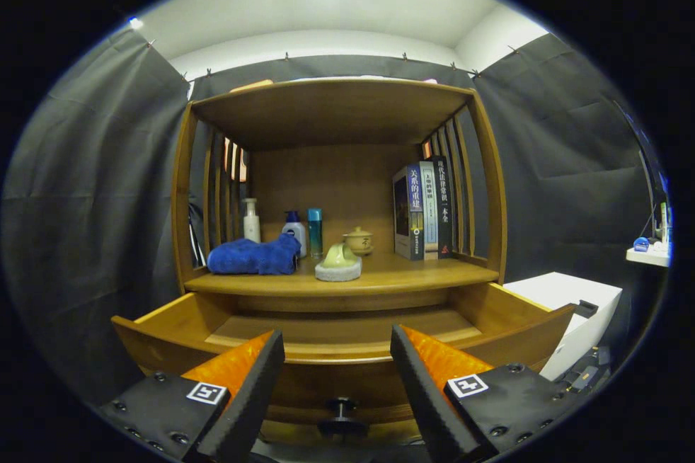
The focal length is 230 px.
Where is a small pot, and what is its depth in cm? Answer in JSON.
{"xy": [360, 241], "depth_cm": 59.1}
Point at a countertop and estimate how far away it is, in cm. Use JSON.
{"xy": [414, 277], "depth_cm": 36.1}
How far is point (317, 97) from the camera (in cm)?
35.7
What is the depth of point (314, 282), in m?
0.37
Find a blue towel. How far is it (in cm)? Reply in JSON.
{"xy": [255, 258], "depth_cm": 39.4}
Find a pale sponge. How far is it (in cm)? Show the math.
Position in the image: (338, 264)
Edges: (320, 262), (362, 262)
Size in pixels = 362 − 320 = 42 px
Actual size ≈ 7.2 cm
Depth = focal length × actual size / size in pixels = 230 × 7.2 / 42 = 39.4 cm
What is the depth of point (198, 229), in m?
1.03
